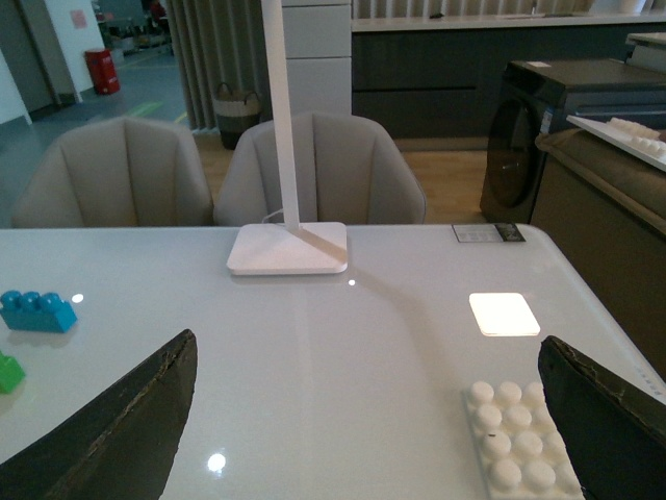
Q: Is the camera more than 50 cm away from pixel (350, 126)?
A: Yes
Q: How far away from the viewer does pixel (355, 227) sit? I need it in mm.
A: 905 mm
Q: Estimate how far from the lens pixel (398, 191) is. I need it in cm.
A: 101.9 cm
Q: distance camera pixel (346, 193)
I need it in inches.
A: 42.9 in
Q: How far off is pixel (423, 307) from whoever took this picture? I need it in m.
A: 0.679 m
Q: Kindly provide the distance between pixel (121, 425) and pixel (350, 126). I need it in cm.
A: 104.7 cm
